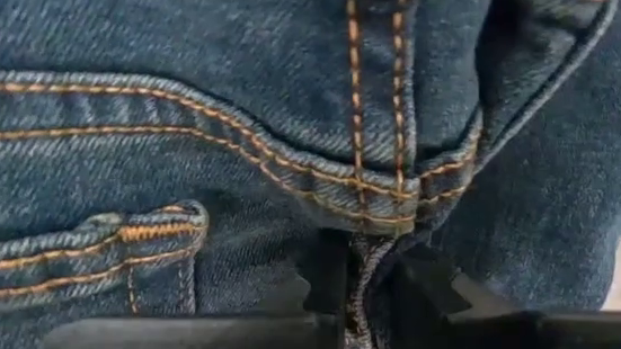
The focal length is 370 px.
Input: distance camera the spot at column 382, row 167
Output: The depth is 7.8 centimeters.
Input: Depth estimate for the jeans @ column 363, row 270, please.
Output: Somewhere near 8.6 centimeters.
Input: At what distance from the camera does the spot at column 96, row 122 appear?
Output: Looks like 7.6 centimeters.
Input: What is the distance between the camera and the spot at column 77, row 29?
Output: I'd say 7.0 centimeters.
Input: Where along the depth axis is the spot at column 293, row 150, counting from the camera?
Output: Approximately 7.9 centimeters.
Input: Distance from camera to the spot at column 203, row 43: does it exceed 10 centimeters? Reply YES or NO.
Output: NO
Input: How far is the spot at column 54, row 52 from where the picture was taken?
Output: Estimated at 7.1 centimeters.
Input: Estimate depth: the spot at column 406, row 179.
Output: Roughly 7.8 centimeters.
